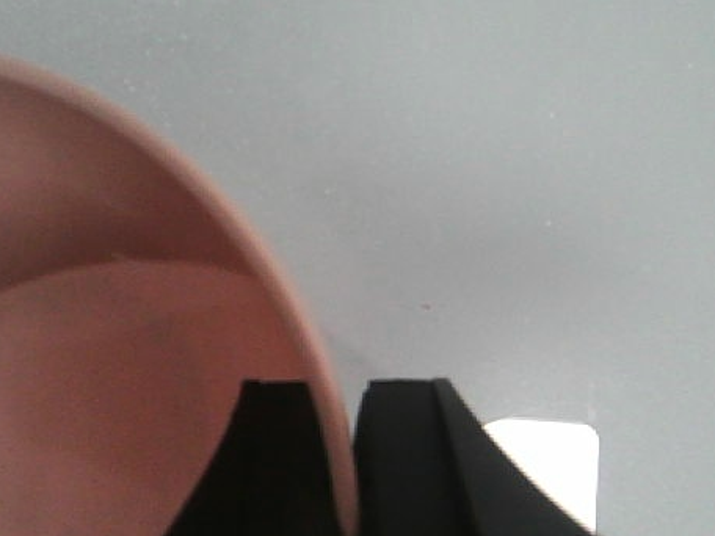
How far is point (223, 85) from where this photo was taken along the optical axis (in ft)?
0.606

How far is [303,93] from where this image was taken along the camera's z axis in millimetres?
187

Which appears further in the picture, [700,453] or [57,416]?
[700,453]

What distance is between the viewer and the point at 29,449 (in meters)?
0.164

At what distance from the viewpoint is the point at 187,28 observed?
7.20 inches

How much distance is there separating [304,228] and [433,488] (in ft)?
0.357

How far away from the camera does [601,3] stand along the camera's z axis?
0.191m

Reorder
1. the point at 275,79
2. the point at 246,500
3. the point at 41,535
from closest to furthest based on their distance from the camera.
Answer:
the point at 246,500
the point at 41,535
the point at 275,79

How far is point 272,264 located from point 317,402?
0.084m

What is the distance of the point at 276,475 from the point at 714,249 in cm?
14.4

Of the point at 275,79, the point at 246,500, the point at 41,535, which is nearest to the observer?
the point at 246,500

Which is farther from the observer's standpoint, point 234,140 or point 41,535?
point 234,140

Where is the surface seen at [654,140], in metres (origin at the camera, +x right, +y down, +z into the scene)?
(0.073, -0.031, 0.192)

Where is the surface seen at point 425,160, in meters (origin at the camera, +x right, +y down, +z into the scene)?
(0.017, -0.027, 0.191)

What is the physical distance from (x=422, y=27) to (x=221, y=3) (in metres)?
0.050

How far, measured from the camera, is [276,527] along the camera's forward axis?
81 mm

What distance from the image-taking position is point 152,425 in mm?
165

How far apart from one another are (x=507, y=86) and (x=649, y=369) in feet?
0.255

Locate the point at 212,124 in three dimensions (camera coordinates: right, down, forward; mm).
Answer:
(-35, -35, 185)

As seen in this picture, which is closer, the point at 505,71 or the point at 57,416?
the point at 57,416

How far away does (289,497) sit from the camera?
8.6 cm

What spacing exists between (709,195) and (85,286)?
14.8 centimetres

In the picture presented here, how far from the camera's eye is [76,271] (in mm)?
164
